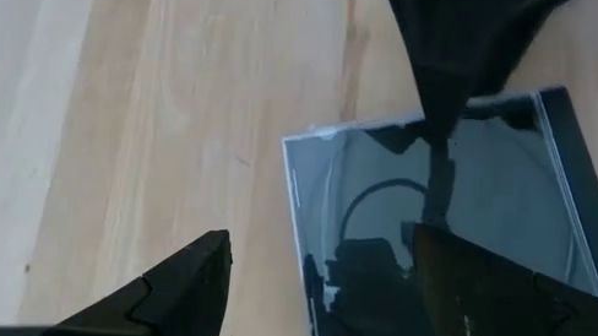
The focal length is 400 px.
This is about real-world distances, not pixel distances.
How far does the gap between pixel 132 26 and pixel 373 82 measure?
18.2 cm

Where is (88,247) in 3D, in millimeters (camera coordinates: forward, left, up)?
(249, 136, -51)

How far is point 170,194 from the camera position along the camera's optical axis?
0.25 metres

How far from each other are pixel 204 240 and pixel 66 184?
0.22 meters

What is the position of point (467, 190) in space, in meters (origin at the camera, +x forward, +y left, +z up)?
(0.228, -0.095, -0.013)

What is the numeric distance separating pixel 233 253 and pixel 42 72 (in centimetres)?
20.4

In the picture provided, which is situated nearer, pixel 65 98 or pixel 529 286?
pixel 529 286

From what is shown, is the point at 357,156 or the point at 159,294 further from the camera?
the point at 357,156

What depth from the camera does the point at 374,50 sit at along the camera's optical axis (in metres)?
0.26

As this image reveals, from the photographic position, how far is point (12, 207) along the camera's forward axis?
0.26 m

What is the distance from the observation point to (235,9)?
282 millimetres

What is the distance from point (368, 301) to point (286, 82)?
0.14 m

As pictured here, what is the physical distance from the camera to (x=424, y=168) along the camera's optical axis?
235 millimetres

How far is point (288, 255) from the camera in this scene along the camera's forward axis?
0.766 feet

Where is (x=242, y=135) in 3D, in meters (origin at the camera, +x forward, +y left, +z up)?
(0.257, 0.037, 0.021)

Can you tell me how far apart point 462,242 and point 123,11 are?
29.7 cm

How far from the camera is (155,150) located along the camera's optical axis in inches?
10.30

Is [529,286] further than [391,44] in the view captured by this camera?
No

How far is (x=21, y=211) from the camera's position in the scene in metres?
0.26

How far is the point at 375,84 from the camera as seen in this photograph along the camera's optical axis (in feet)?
0.83

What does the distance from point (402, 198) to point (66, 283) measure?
8.49 inches
